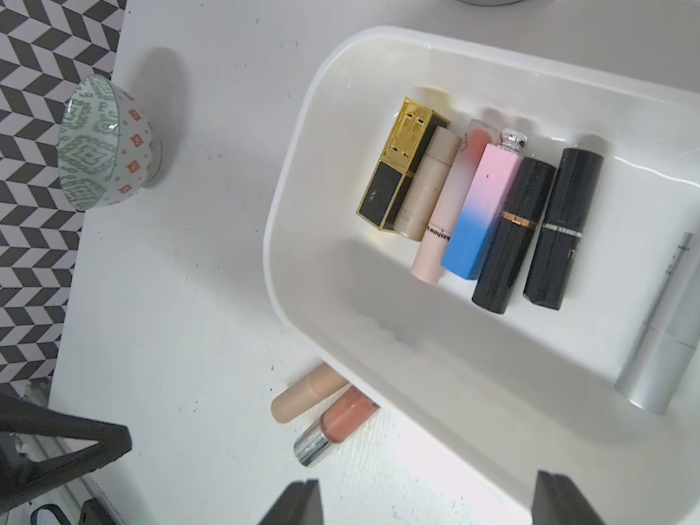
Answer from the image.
the silver lipstick forward offset from the fingertips along the gripper's pointing direction - 98 millimetres
left or right from the gripper to the silver lipstick - Right
